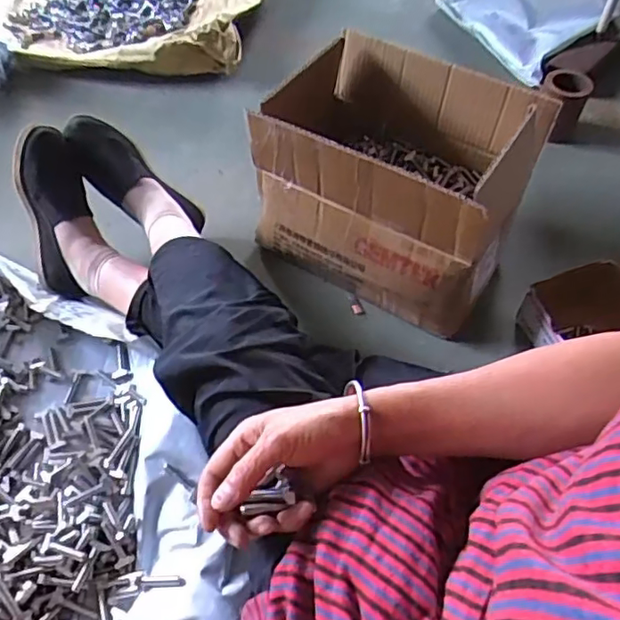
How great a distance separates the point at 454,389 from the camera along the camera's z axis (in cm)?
41.2

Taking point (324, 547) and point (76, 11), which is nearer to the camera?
point (324, 547)

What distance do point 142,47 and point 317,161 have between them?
69.6 cm

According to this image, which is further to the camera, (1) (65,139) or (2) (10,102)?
(2) (10,102)

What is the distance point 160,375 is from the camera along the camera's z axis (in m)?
0.540

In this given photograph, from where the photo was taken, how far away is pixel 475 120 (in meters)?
0.845

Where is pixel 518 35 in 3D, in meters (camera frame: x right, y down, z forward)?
(0.468, -0.618, 1.311)

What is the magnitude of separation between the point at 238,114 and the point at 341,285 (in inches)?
19.99

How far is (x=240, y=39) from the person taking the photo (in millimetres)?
1215

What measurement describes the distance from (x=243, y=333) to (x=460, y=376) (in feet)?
0.673

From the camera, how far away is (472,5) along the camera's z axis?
4.464 feet

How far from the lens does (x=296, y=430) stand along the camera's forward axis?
1.292 feet

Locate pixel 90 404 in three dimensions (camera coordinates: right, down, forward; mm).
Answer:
(-298, 129, 792)

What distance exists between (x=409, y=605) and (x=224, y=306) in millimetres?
313

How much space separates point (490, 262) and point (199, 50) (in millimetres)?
776

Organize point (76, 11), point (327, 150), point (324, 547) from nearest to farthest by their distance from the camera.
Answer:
point (324, 547)
point (327, 150)
point (76, 11)

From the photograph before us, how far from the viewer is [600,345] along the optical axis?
1.306ft

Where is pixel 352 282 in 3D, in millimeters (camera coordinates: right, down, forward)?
(64, -41, 881)

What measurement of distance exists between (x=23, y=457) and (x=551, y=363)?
0.651 metres

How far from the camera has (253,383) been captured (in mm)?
476

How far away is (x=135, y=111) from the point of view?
1.193 meters

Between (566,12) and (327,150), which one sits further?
(566,12)

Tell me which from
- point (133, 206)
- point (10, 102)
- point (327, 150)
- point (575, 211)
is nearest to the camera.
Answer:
point (327, 150)
